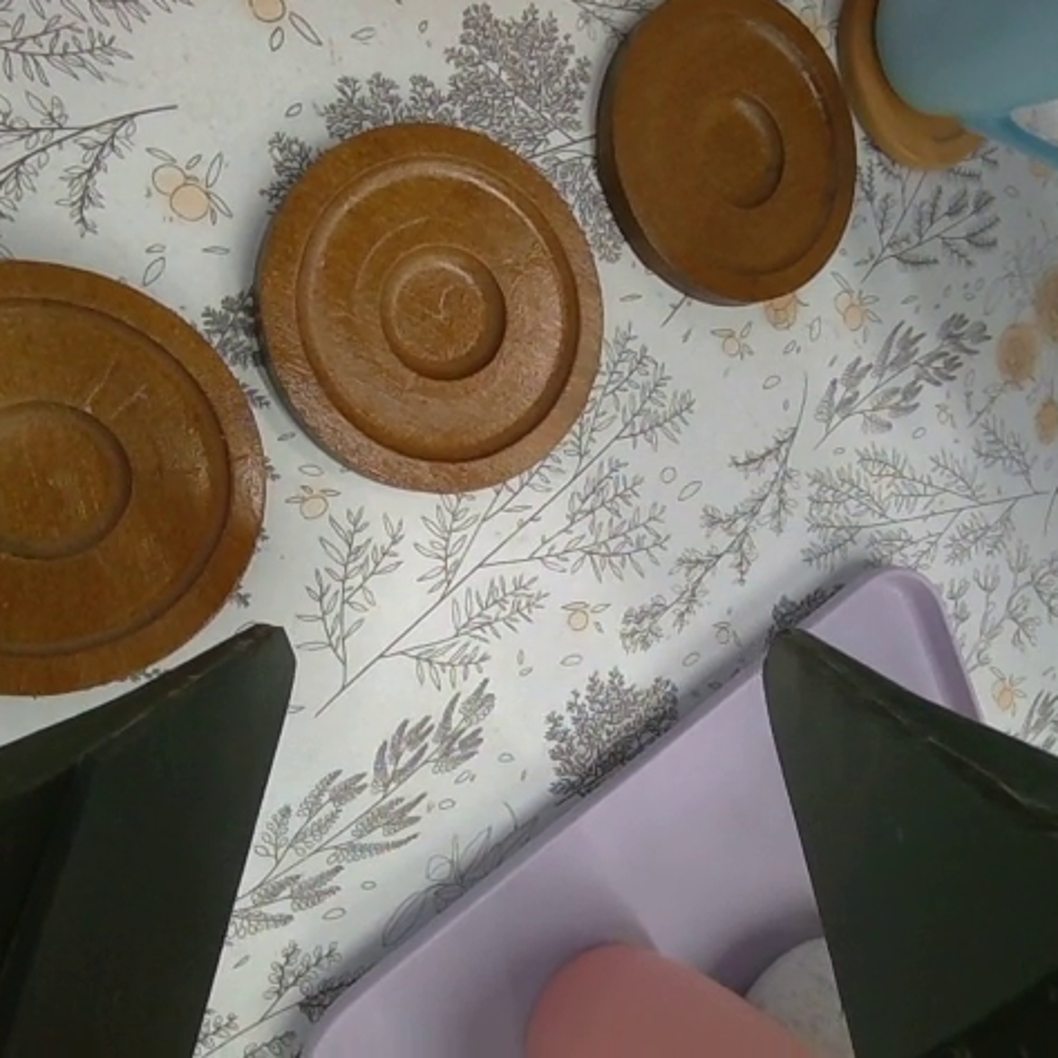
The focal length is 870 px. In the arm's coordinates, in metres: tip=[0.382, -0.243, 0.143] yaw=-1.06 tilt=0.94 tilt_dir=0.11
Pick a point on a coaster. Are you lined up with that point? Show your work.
Coaster: pixel (45, 455)
Where the gripper would land if it went straight down: (331, 579)
Error right in the image ≈ -0.074 m
Error up in the image ≈ 0.035 m
Image right, in the arm's axes = (cos(yaw), sin(yaw)) = (cos(-1.06), sin(-1.06)) = (0.489, -0.872)
Image up, in the arm's axes = (-sin(yaw), cos(yaw)) = (0.872, 0.489)
Move = error right × image right + error up × image up = -0.074 × (0.489, -0.872) + 0.035 × (0.872, 0.489) = (-0.006, 0.082) m
Goal = tip + move = (0.382, -0.243) + (-0.006, 0.082) = (0.376, -0.161) m
Distance to move = √((-0.006)² + 0.082²) = 0.082 m
Lined up (within 0.02 m)? 0.082 ≥ 0.02, so no
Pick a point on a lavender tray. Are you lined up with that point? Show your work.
Lavender tray: pixel (678, 862)
Where the gripper would land if it went straight down: (331, 579)
Error right in the image ≈ 0.130 m
Error up in the image ≈ -0.113 m
Image right, in the arm's axes = (cos(yaw), sin(yaw)) = (cos(-1.06), sin(-1.06)) = (0.489, -0.872)
Image up, in the arm's axes = (-sin(yaw), cos(yaw)) = (0.872, 0.489)
Move = error right × image right + error up × image up = 0.130 × (0.489, -0.872) + (-0.113) × (0.872, 0.489) = (-0.035, -0.169) m
Goal = tip + move = (0.382, -0.243) + (-0.035, -0.169) = (0.347, -0.412) m
Distance to move = √((-0.035)² + (-0.169)²) = 0.173 m
Lined up (within 0.02 m)? 0.173 ≥ 0.02, so no
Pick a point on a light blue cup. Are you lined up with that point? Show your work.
Light blue cup: pixel (971, 52)
Where the gripper would land if it went straight down: (331, 579)
Error right in the image ≈ 0.212 m
Error up in the image ≈ 0.182 m
Image right, in the arm's axes = (cos(yaw), sin(yaw)) = (cos(-1.06), sin(-1.06)) = (0.489, -0.872)
Image up, in the arm's axes = (-sin(yaw), cos(yaw)) = (0.872, 0.489)
Move = error right × image right + error up × image up = 0.212 × (0.489, -0.872) + 0.182 × (0.872, 0.489) = (0.262, -0.096) m
Goal = tip + move = (0.382, -0.243) + (0.262, -0.096) = (0.644, -0.339) m
Distance to move = √(0.262² + (-0.096)²) = 0.279 m
Lined up (within 0.02 m)? 0.279 ≥ 0.02, so no
